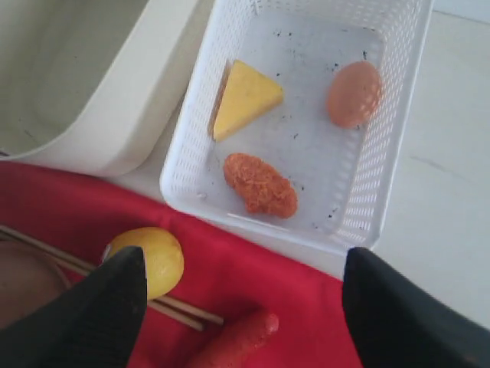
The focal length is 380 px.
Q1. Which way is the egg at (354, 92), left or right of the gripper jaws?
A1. Right.

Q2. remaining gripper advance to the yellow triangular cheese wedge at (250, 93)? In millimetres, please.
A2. 212 millimetres.

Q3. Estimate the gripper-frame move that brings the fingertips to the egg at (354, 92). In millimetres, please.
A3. Right: 89 millimetres / up: 26 millimetres / forward: 201 millimetres.

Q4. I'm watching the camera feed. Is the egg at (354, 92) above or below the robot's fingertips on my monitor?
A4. Above.

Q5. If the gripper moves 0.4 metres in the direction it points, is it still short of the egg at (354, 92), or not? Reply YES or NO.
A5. NO.

